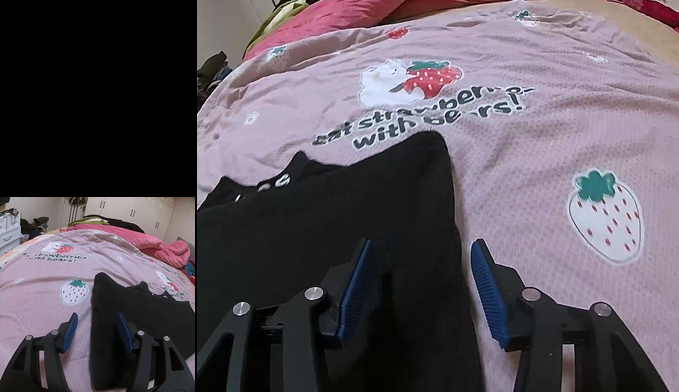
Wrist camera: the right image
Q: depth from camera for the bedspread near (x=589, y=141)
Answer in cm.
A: 18.6 centimetres
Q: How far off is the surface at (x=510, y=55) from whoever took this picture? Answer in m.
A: 0.309 metres
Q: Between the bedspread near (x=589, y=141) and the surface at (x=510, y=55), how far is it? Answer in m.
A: 0.198 metres
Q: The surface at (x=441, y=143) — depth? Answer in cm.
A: 20.0 centimetres
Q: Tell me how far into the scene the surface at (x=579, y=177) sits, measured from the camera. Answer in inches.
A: 6.8 inches
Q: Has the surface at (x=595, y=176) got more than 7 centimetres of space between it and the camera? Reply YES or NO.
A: YES
